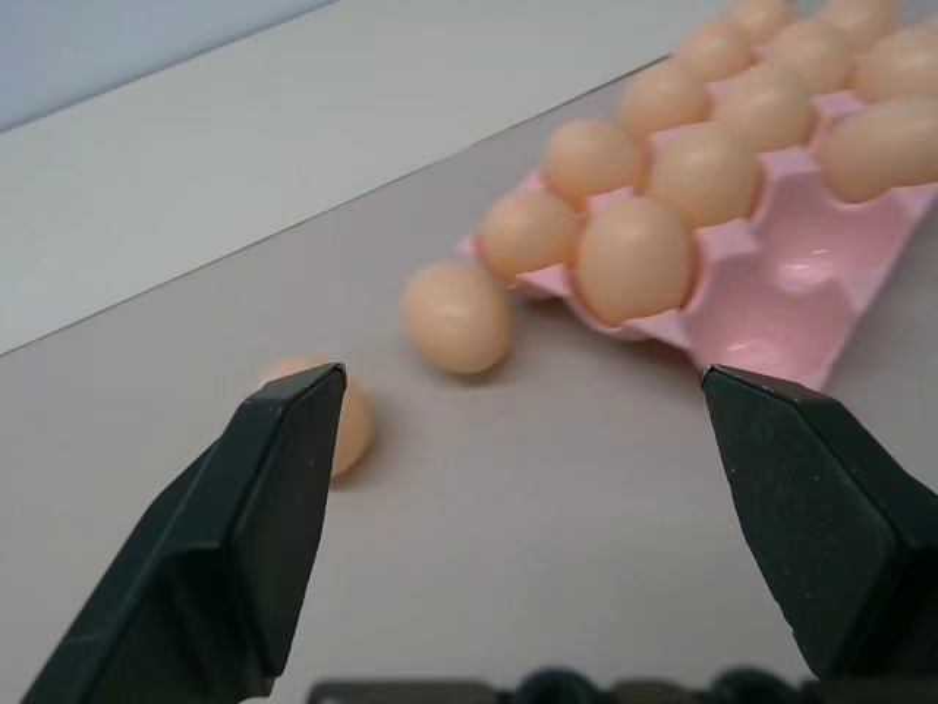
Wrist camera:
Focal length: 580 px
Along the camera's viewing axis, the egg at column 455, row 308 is 200 millimeters out.
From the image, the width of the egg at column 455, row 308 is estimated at 39 millimeters.
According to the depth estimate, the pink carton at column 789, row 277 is 188 millimeters from the camera.
